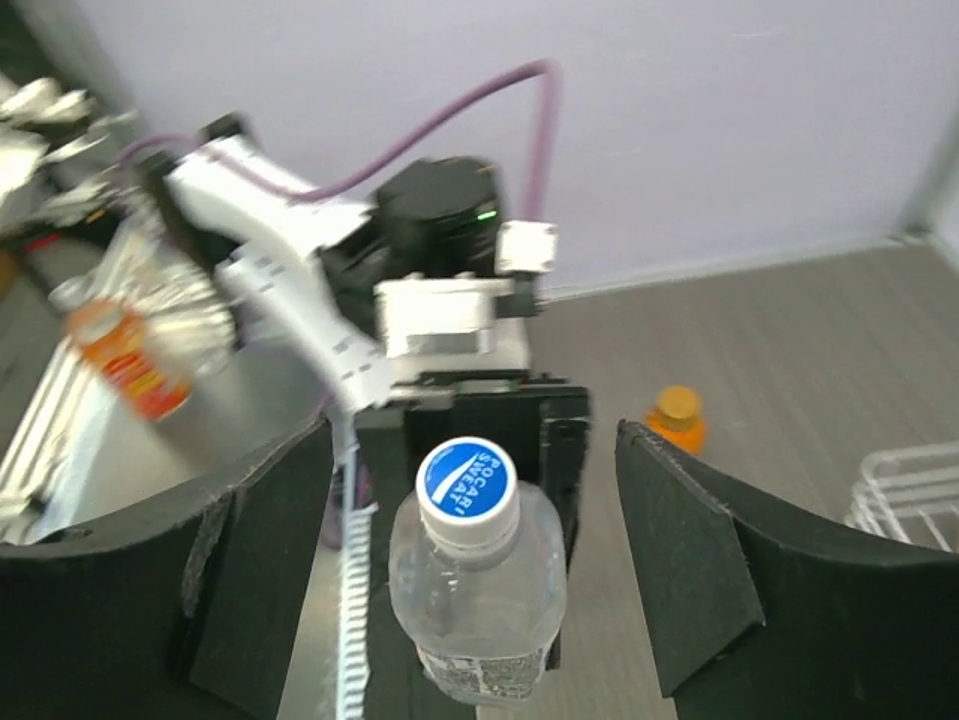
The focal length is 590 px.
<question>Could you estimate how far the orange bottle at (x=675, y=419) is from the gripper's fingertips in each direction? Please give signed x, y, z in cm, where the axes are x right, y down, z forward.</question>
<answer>(18.6, 3.9, 40.6)</answer>
